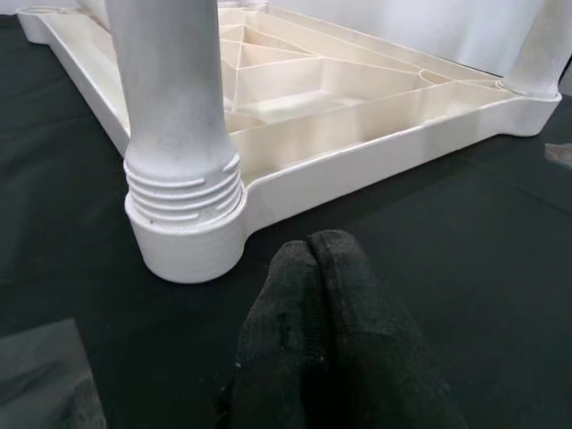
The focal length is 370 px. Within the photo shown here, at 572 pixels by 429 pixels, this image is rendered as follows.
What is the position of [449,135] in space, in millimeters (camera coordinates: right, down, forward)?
(115, -56, 263)

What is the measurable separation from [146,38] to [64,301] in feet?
0.34

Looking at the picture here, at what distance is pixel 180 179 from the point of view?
0.13 m

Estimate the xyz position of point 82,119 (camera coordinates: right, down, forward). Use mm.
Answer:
(-153, -69, 267)

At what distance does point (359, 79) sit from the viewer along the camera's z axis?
0.33 m

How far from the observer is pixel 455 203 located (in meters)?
0.23

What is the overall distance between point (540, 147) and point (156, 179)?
318 mm

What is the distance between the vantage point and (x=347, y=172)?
0.21 metres

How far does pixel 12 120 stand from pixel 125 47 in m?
0.22

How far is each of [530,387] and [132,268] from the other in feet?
0.54

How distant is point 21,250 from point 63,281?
0.03 metres

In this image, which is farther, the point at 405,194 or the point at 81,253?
the point at 405,194

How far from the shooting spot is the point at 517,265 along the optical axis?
189mm

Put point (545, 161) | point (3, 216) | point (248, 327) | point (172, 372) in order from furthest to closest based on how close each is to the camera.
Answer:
point (545, 161), point (3, 216), point (172, 372), point (248, 327)

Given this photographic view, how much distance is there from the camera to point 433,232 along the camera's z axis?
202 mm

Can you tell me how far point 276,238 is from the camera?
0.18 m

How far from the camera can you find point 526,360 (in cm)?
14.2

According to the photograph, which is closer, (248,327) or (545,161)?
(248,327)

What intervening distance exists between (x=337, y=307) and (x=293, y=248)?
2.5cm

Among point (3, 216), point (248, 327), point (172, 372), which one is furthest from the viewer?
point (3, 216)

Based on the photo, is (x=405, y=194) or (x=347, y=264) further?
(x=405, y=194)

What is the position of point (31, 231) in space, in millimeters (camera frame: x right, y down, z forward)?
(-124, 8, 174)

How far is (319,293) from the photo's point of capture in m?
0.07
